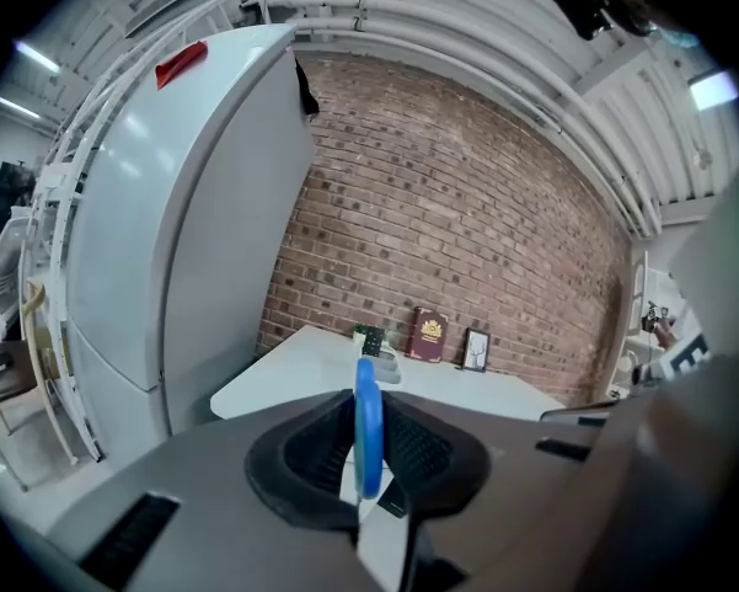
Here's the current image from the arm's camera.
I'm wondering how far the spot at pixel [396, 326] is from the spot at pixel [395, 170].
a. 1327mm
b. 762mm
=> b
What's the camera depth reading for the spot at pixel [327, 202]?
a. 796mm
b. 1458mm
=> a
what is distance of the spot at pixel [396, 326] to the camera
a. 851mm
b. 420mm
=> a
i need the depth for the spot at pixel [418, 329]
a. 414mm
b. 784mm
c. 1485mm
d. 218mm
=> b
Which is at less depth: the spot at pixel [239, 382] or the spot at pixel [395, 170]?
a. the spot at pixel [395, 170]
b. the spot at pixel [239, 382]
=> b
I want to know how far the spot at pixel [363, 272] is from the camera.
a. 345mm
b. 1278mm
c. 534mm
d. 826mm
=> d
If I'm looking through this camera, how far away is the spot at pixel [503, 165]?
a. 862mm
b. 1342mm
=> a
